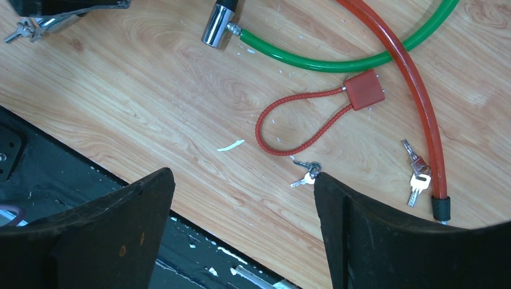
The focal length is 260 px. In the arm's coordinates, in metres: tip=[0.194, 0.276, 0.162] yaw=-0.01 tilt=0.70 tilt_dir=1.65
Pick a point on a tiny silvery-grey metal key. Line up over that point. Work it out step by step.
Tiny silvery-grey metal key: pixel (419, 182)
Spot straight below the gripper: (257, 137)
Offset right in the picture ≈ 0.181 m
Offset up in the picture ≈ -0.050 m
Picture right, in the arm's axes = (cos(yaw), sin(yaw)) = (cos(-0.01), sin(-0.01)) = (1.000, -0.010)
Picture up, in the arm's axes = (-sin(yaw), cos(yaw)) = (0.010, 1.000)
Move = offset right × picture right + offset up × picture up = 0.181 × (1.000, -0.010) + (-0.050) × (0.010, 1.000) = (0.180, -0.052) m
New position = tip + move = (0.194, 0.276) + (0.180, -0.052) = (0.374, 0.224) m
Distance to move = √(0.180² + (-0.052)²) = 0.187 m
Lined up before moving (within 0.02 m)? 0.187 ≥ 0.02, so no
